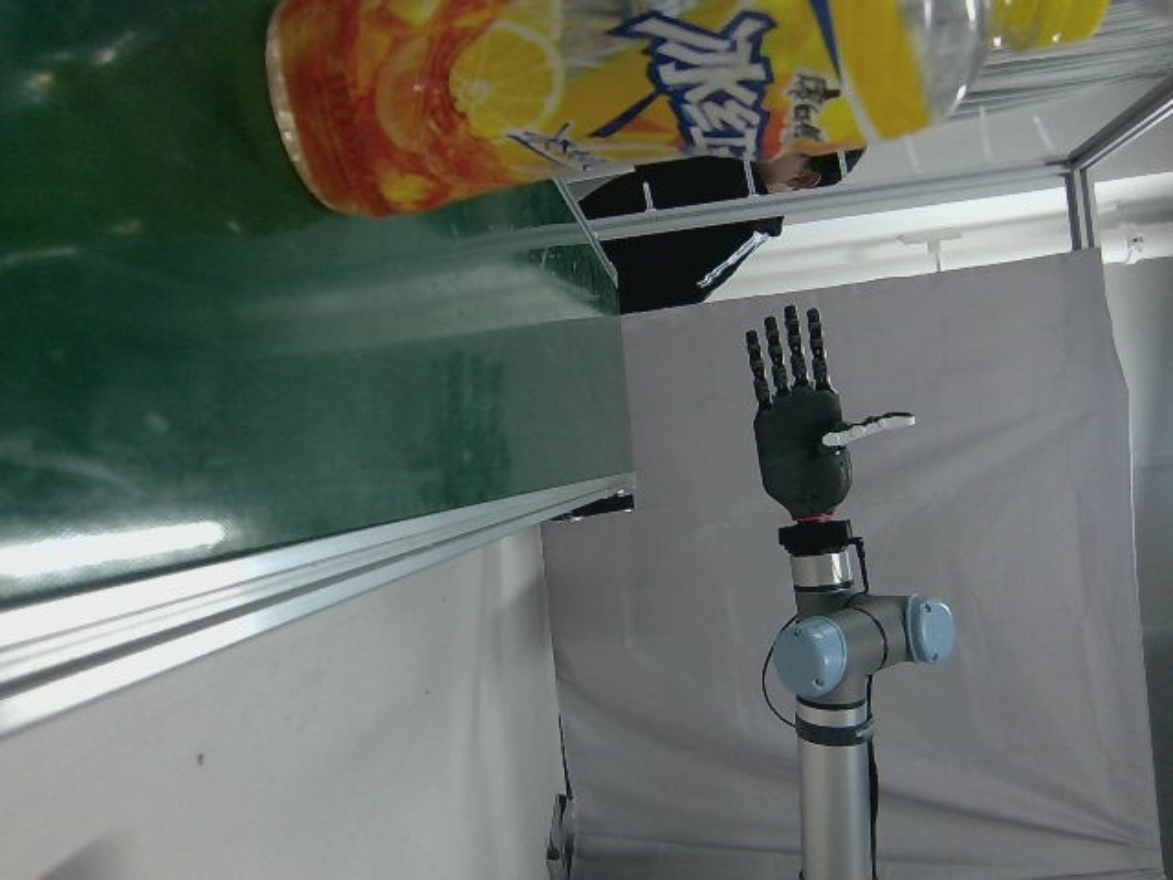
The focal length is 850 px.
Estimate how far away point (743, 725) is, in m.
1.379
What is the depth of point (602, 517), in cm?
141.3
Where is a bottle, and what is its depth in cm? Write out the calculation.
Pixel: (416, 105)
Endpoints: (274, 108), (953, 108)
Size in pixels = 953 - 274 = 679 px
Real size ≈ 18.3 cm
Distance = focal length · real size / size in pixels = 850 · 18.3 / 679 = 22.9 cm
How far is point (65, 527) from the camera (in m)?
0.140
